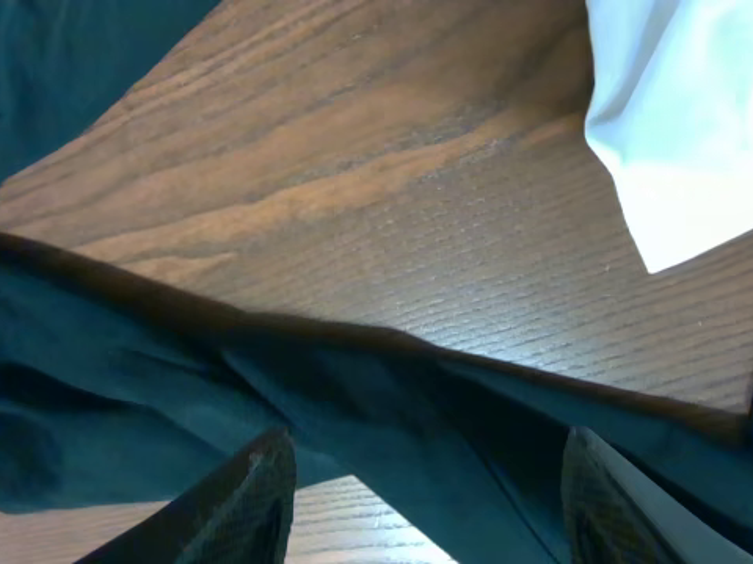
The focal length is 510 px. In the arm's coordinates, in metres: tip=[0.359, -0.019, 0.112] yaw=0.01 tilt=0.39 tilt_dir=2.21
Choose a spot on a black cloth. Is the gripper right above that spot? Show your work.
Black cloth: at (98, 404)
Where the gripper would land: (500, 329)
Offset right in the picture ~ -0.209 m
Offset up in the picture ~ -0.051 m
Picture right, in the arm's axes = (cos(yaw), sin(yaw)) = (cos(0.01), sin(0.01)) = (1.000, 0.010)
Picture up, in the arm's axes = (-sin(yaw), cos(yaw)) = (-0.010, 1.000)
Move = offset right * picture right + offset up * picture up = -0.209 * (1.000, 0.010) + (-0.051) * (-0.010, 1.000) = (-0.208, -0.053) m
Goal = tip + move = (0.359, -0.019) + (-0.208, -0.053) = (0.151, -0.072) m
Length of the move = sqrt((-0.208)**2 + (-0.053)**2) = 0.215 m
Lined up (within 0.02 m)? 0.215 >= 0.02, so no
